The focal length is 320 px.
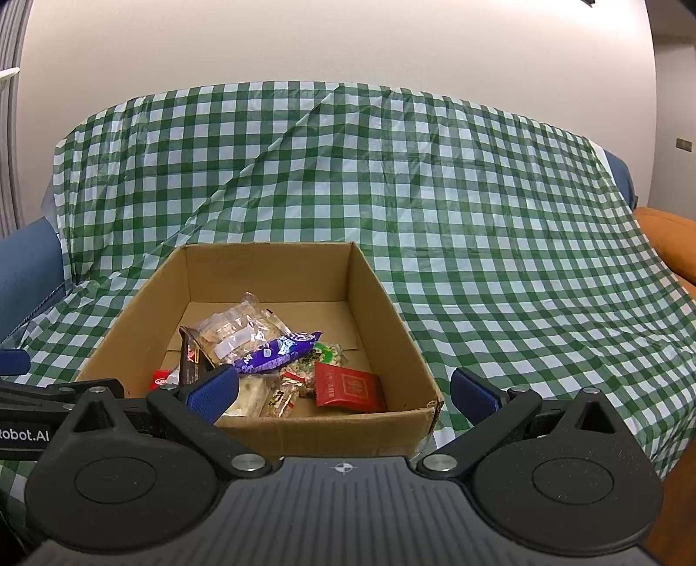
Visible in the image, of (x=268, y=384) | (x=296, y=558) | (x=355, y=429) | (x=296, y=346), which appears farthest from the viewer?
(x=296, y=346)

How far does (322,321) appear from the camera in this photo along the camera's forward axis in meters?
0.487

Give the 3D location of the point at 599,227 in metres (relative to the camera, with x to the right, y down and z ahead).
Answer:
(0.764, -0.193, 0.743)

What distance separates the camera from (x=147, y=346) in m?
0.327

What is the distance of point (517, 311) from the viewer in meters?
0.595

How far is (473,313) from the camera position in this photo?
0.583 metres

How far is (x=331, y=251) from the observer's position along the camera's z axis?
498 mm

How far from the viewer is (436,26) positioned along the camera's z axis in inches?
28.91

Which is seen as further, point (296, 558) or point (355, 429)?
point (355, 429)

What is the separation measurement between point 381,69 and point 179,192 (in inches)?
25.62

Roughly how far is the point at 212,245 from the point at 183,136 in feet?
1.184

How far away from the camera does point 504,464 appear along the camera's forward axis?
51mm

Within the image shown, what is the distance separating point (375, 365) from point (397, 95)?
0.670 m

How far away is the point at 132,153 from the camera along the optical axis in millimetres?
587

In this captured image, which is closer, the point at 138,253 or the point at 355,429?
the point at 355,429

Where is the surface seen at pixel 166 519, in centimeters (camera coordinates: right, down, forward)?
(-2.8, 3.6, 3.6)

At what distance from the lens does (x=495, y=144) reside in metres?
0.746

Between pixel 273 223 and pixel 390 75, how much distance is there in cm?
58.1

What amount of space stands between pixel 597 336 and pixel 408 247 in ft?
1.482

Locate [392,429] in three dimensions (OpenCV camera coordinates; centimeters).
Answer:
(3.1, 9.3, 20.4)

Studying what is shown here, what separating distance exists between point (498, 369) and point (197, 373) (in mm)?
408

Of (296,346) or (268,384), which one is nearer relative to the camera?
(268,384)

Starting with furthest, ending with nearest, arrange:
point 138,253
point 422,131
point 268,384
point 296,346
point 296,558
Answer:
point 422,131, point 138,253, point 296,346, point 268,384, point 296,558
